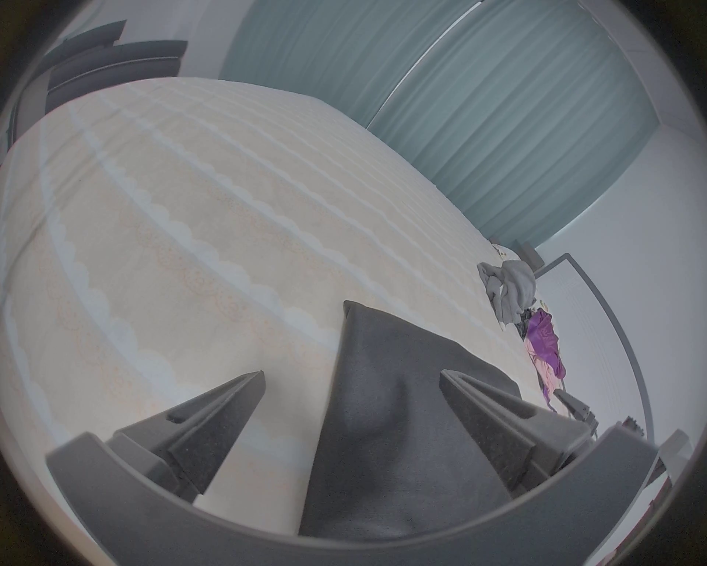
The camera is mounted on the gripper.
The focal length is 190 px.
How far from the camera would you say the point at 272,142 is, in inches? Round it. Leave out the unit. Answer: 10
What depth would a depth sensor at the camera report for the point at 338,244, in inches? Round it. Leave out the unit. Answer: 8
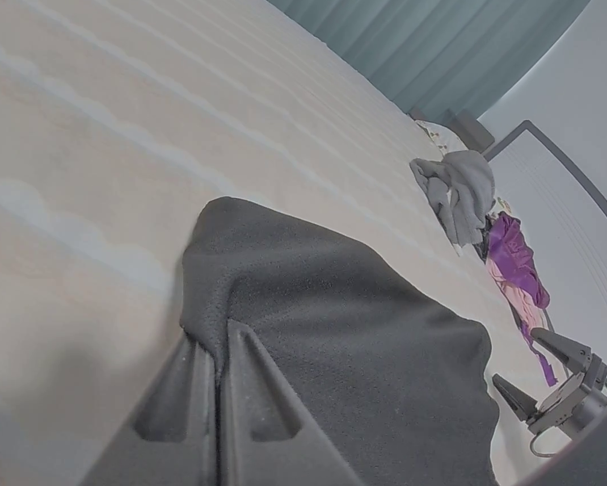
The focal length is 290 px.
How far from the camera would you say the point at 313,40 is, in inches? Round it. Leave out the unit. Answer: 34
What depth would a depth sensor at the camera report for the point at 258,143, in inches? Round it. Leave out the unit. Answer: 9
